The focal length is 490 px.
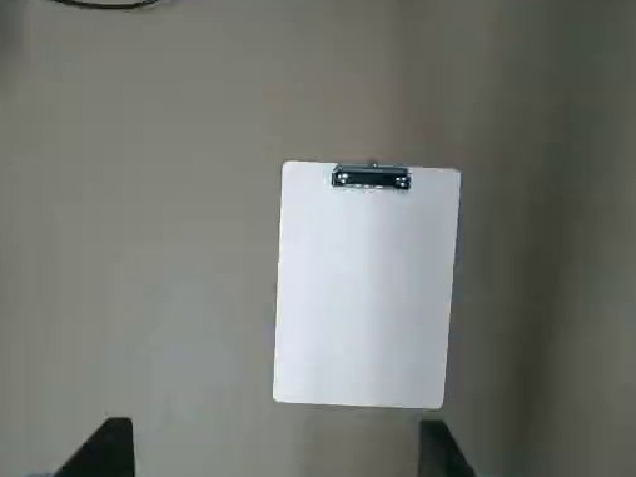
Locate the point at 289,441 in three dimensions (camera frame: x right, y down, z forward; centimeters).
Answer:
(-3.7, 26.8, 62.4)

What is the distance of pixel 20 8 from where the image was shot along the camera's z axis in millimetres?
611

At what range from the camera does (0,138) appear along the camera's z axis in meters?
0.612

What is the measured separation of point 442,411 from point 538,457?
0.143m

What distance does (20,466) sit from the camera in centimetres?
61.8

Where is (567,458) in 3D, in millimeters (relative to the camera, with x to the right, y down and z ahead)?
(330, 291, 628)

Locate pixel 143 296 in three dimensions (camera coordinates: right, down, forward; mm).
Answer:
(-226, 75, 619)

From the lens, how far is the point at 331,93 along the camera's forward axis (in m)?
0.618

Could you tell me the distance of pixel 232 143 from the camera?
2.024 ft

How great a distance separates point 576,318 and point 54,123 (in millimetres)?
711

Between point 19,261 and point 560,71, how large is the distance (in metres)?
0.726

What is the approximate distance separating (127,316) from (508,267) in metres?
0.495

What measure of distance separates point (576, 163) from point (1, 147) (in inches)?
28.64

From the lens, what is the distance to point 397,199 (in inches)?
24.42

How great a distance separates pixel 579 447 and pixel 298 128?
553 mm

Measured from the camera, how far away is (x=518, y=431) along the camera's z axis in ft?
2.056

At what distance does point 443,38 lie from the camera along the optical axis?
618mm

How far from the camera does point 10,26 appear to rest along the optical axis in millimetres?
611
